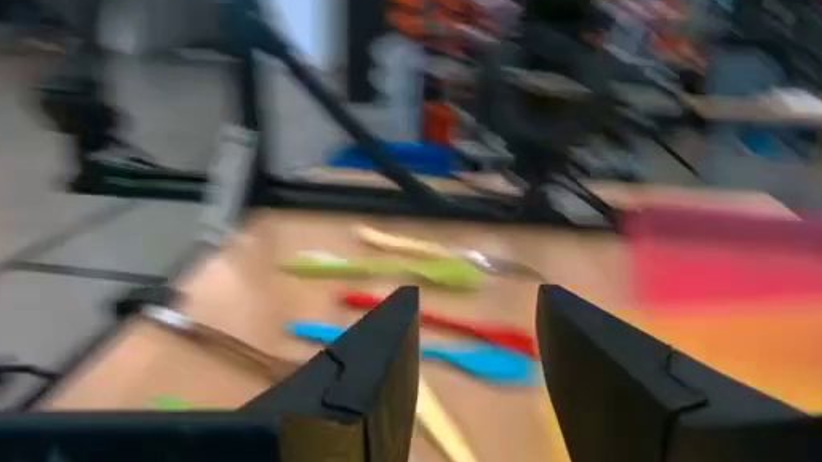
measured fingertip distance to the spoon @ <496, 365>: 32.7 cm
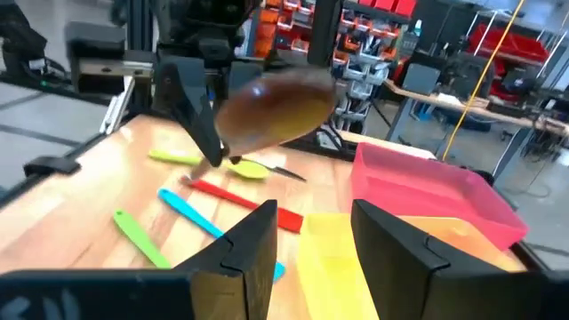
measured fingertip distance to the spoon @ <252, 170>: 39.6 cm
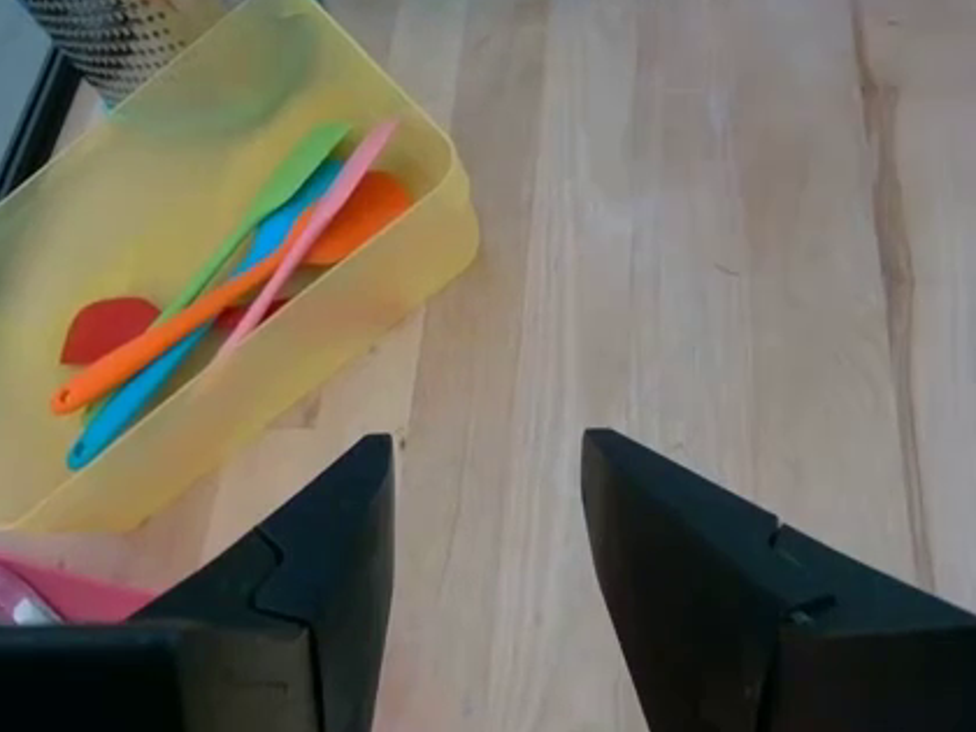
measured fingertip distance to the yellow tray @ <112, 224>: 38.8 cm
